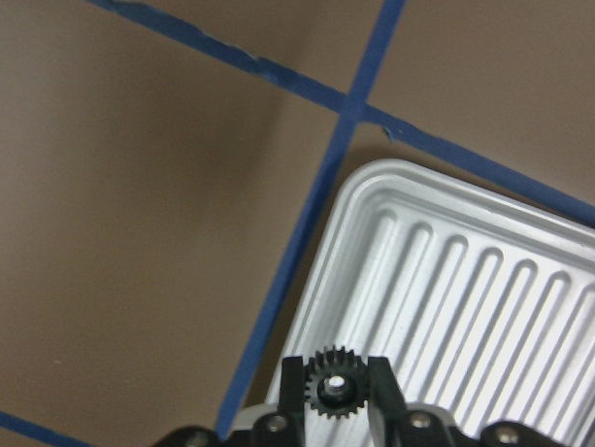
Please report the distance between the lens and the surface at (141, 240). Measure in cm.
Around 25.6 centimetres
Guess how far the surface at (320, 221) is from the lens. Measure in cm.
Around 25.1 centimetres
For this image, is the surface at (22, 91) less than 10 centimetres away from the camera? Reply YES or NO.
NO
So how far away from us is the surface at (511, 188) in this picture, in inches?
Around 9.6 inches
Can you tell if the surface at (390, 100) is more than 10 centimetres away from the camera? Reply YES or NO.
YES
